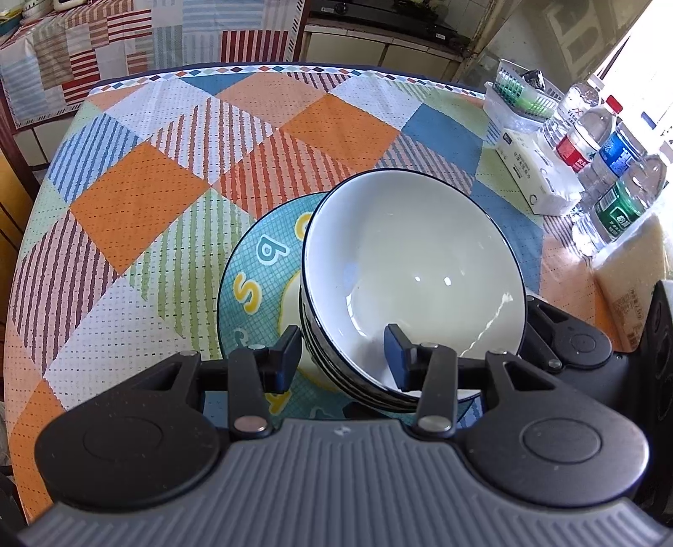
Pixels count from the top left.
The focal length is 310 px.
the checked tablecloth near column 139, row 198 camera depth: 26.7 centimetres
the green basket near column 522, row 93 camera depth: 42.3 centimetres
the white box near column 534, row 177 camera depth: 37.4 centimetres
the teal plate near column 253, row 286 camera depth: 21.0 centimetres
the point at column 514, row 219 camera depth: 37.5 centimetres
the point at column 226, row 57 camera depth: 96.8 centimetres
